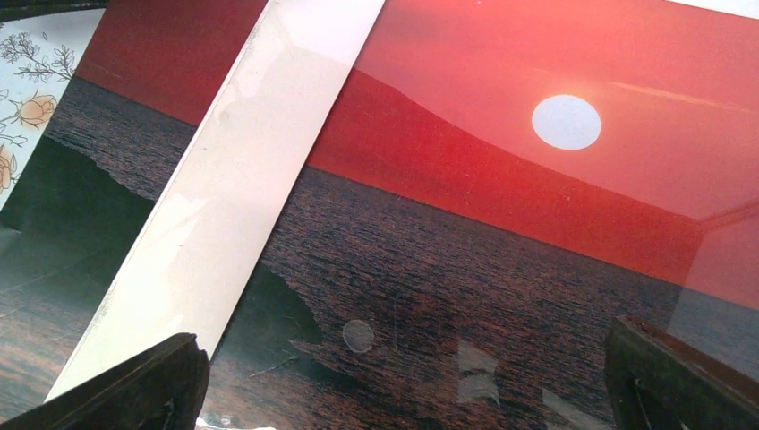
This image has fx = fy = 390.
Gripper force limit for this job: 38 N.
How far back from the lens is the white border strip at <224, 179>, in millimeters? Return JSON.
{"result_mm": 161}
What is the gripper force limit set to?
38 N
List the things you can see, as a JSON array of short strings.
["glossy sunset-over-water print", "long whitish strip", "floral-patterned surface", "two dark gripper fingers"]
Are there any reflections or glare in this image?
Yes, there are pale reflections on the glossy surface.
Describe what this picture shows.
Two dark gripper fingers reach in over a glossy printed surface showing a red sky, a pale sun and dark rippled water, with a long whitish strip running diagonally across it.
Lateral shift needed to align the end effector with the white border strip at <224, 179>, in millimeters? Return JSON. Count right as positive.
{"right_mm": -70}
